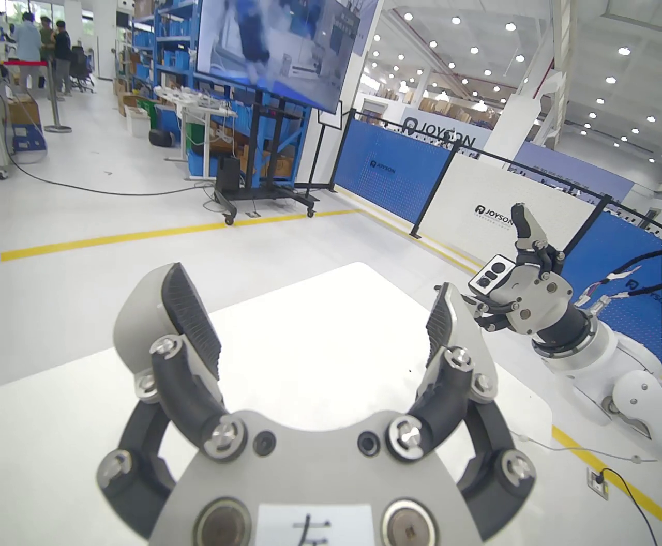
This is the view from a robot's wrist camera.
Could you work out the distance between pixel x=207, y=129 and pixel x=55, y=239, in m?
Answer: 1.739 m
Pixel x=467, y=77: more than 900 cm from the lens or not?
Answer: nope
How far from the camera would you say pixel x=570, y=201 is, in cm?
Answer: 210.9 cm
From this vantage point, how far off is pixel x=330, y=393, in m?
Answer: 0.391 m
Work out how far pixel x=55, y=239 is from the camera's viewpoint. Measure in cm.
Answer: 137.5 cm
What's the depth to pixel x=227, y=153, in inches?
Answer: 106.2 in
